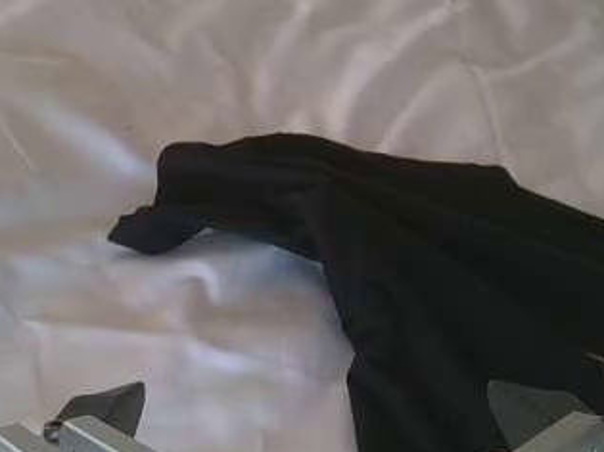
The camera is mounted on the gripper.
1. Depth of the point at [302, 115] from the viewer, in inches? A rough figure will do.
23
2. Give the depth of the point at [495, 77] relative to the camera. Report lengths in inches. A rough figure will do.
30
3. I'd like the distance from the camera to the point at [265, 177]. Report lengths in inches. A rough figure will do.
16
